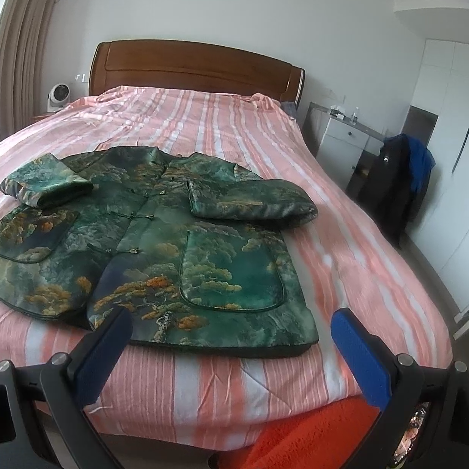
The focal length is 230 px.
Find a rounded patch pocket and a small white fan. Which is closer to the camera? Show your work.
Rounded patch pocket: pixel (226, 271), depth ≈ 32.3 cm
Small white fan: pixel (57, 98), depth ≈ 139.5 cm
Comparison: 32.3 < 139.5
Closer: rounded patch pocket
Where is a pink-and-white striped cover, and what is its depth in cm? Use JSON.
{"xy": [205, 402], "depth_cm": 21.5}
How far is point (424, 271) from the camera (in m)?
1.614
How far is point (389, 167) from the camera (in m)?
1.394
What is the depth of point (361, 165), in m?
1.779
